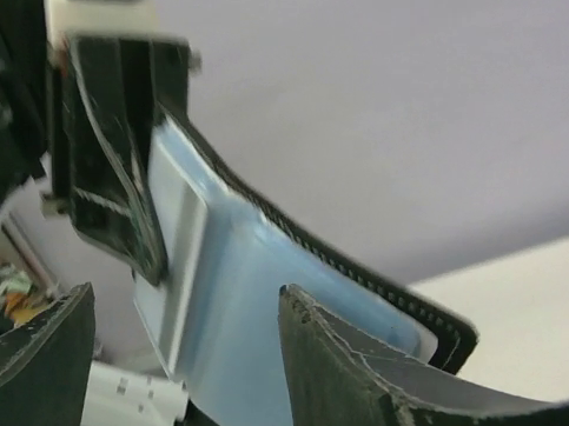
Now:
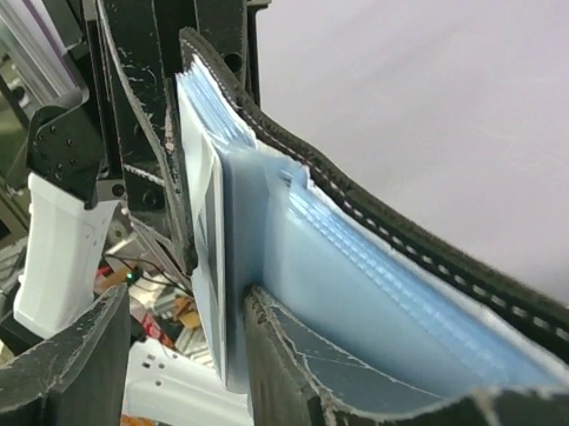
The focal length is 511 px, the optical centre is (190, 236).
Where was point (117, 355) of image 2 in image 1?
on the gripper
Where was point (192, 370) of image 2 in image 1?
hidden
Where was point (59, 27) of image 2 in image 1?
out of view
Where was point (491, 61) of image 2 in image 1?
[313, 112]
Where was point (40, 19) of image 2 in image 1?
out of view
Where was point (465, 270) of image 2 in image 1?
[385, 287]
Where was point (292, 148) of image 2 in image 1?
moved
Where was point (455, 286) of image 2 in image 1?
[378, 295]
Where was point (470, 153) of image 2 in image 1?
[292, 181]
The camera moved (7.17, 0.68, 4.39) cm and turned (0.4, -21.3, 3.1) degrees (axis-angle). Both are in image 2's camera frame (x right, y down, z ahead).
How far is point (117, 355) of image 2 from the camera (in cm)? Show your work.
In image 1: it moves with the camera, so can't triangulate
Depth ~ 11.8 cm
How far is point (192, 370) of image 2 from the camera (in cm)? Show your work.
In image 1: hidden, so can't triangulate
Depth ~ 46.6 cm
